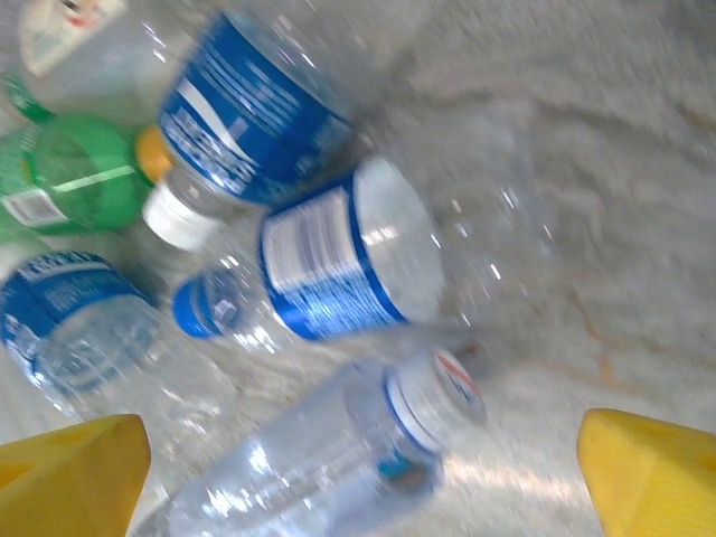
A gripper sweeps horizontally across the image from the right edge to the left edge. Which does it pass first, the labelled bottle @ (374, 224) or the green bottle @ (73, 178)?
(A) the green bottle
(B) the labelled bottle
(B) the labelled bottle
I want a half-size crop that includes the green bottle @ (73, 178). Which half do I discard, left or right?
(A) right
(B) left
(A) right
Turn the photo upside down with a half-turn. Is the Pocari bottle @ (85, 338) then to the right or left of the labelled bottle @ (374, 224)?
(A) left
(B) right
(B) right
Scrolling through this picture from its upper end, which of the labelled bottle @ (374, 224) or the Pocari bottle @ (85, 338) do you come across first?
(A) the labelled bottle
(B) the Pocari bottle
(A) the labelled bottle
